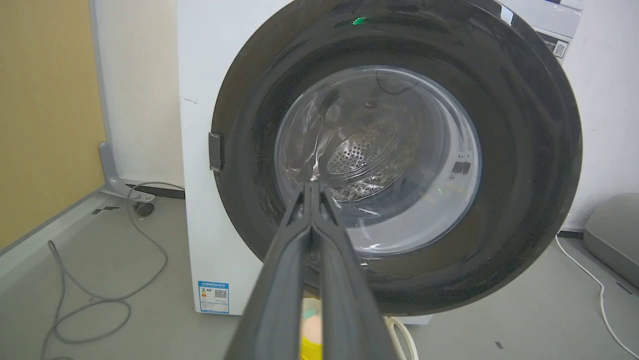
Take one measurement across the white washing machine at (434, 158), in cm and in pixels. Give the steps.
True size ≈ 55.9 cm
Opposite edges: (183, 158), (580, 158)
Size in the image = 580 − 183 = 397 px
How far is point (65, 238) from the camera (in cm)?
76.4
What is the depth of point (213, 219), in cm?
47.3
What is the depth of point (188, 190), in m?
0.444
